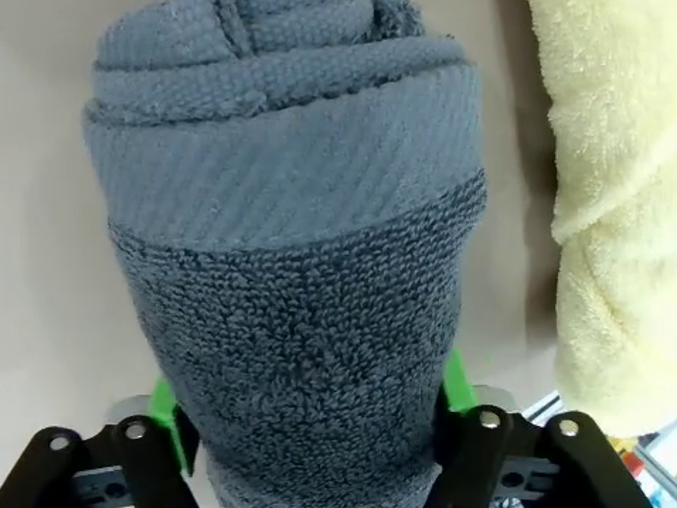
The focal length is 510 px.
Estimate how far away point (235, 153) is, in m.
0.071
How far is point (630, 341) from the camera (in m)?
0.160
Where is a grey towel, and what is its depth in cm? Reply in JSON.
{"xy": [282, 130], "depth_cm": 7.0}
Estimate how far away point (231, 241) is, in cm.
7.6
